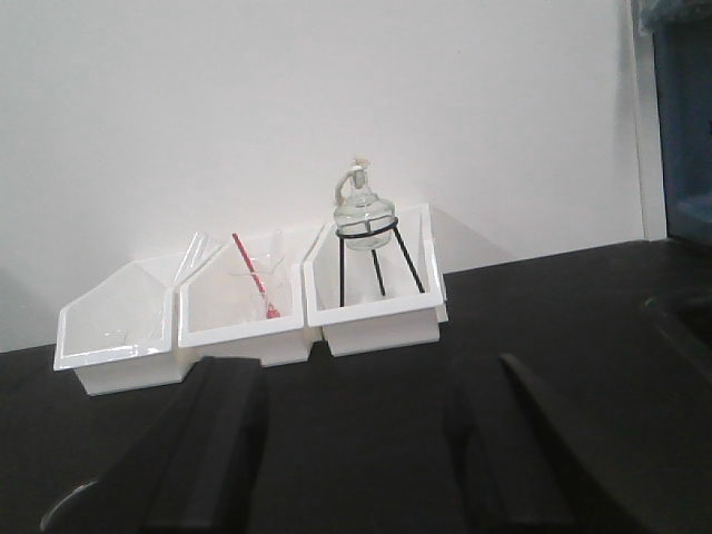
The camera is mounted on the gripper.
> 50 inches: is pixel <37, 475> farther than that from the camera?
No.
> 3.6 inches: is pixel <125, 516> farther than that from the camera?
No.
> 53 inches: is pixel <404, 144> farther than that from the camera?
No.
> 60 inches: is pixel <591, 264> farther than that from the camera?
No.
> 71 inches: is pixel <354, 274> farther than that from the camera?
No.
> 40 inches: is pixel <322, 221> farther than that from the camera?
No.
